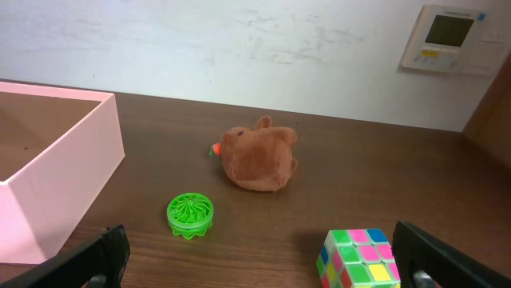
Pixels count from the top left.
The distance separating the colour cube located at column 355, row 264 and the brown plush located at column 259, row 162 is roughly 16.3 centimetres.
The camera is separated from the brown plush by 34.0 centimetres.
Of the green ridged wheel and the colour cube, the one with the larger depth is the green ridged wheel.
